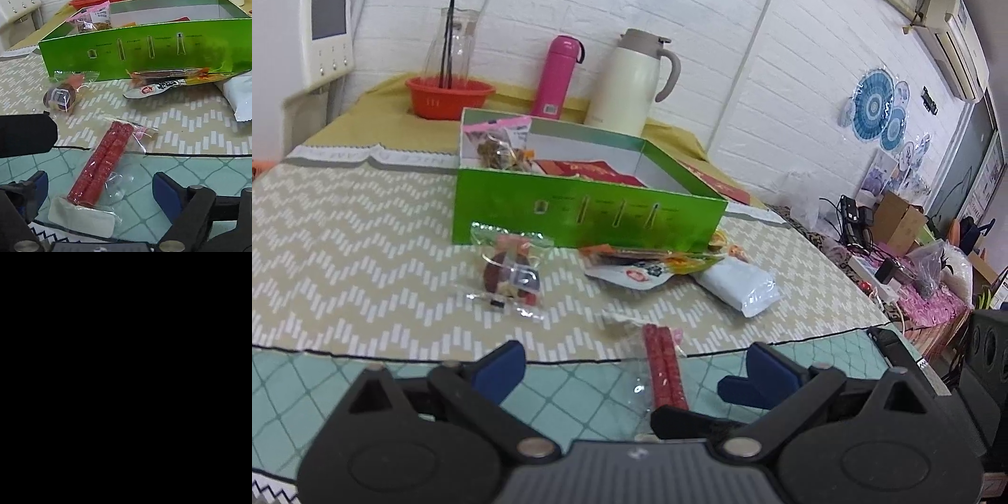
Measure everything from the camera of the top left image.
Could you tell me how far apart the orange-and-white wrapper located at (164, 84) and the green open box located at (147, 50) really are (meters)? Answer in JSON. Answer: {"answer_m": 0.060}
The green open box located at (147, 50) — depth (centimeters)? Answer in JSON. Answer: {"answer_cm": 29.1}
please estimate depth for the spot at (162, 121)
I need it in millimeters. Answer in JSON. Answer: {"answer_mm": 241}
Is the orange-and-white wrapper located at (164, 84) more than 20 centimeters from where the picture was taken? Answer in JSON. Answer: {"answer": true}
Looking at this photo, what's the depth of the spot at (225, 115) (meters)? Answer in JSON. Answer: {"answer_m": 0.231}
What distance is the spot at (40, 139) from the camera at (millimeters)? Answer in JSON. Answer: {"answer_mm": 111}
